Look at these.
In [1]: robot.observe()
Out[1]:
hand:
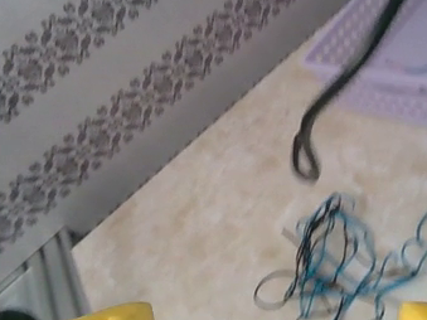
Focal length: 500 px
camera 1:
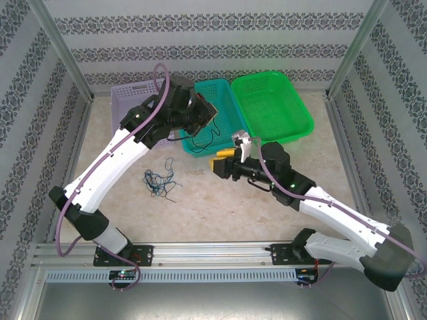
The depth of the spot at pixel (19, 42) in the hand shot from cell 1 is 646 mm.
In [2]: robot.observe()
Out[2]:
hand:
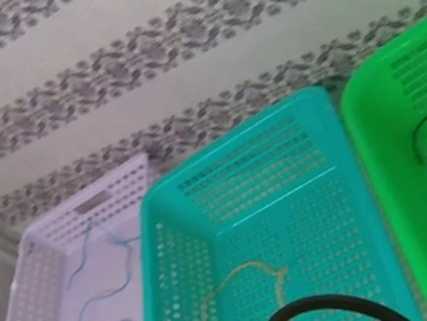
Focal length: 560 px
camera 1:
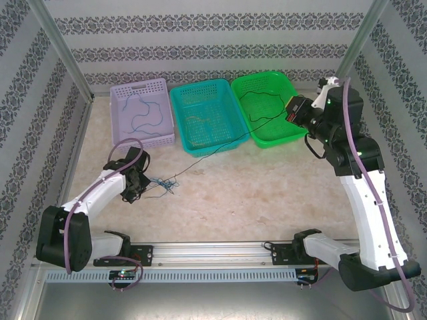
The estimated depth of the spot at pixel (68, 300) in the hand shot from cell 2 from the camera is 843 mm.
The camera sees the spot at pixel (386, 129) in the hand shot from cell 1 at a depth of 505 mm.
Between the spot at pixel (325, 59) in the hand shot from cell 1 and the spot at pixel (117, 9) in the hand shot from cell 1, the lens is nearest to the spot at pixel (325, 59) in the hand shot from cell 1.
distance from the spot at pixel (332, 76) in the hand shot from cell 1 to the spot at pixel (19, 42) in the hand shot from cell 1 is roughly 398 mm
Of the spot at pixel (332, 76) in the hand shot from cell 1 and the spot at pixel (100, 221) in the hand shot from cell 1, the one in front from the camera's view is the spot at pixel (332, 76) in the hand shot from cell 1.
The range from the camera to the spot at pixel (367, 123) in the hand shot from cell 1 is 530 mm.
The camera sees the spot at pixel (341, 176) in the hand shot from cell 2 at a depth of 641 mm.
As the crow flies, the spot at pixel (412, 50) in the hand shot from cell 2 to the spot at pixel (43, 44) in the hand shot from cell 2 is 420 mm.
